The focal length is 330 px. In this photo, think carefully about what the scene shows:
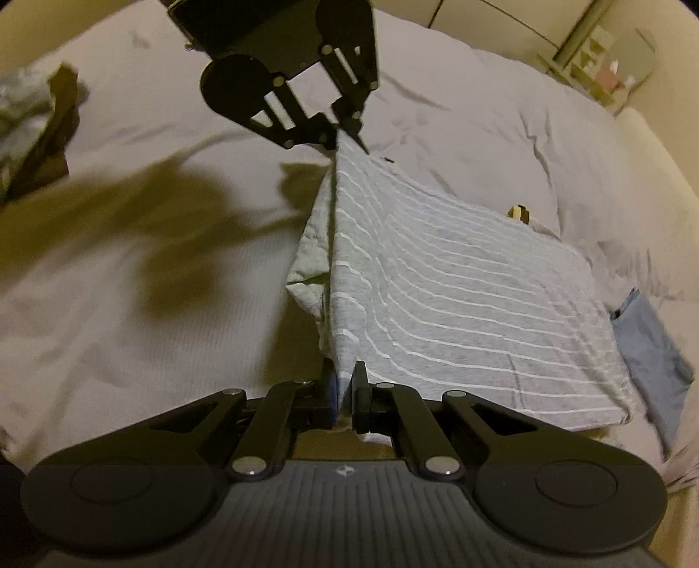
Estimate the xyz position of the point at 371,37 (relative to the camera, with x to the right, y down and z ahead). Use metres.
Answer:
(0.015, -0.212, 0.201)

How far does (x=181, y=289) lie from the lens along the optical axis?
25.3 cm

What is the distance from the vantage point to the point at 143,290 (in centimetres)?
24.2

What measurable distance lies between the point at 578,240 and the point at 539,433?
58.2 cm

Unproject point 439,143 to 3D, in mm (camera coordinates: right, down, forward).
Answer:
(143, -258, 484)

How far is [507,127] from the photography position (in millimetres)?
614

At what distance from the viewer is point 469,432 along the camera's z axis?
69 millimetres

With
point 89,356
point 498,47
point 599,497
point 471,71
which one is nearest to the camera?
point 599,497

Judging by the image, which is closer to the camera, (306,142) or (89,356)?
(89,356)

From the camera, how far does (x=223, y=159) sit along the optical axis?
1.099 ft

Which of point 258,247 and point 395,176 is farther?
point 395,176

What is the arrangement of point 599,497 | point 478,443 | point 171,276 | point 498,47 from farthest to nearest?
point 498,47 > point 171,276 > point 478,443 > point 599,497

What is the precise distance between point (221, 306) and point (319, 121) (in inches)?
7.32

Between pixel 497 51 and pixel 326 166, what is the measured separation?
6.592 ft

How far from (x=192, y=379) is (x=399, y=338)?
6.94 inches

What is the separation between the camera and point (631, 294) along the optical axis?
0.47 metres

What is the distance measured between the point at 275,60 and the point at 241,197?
158 millimetres

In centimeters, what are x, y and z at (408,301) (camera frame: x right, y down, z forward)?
(5.2, 0.2, 30.7)

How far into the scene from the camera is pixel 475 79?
71.0 cm

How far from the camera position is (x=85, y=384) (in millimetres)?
191

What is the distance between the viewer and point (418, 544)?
38 mm

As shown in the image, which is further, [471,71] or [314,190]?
[471,71]

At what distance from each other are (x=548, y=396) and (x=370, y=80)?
36.2 centimetres
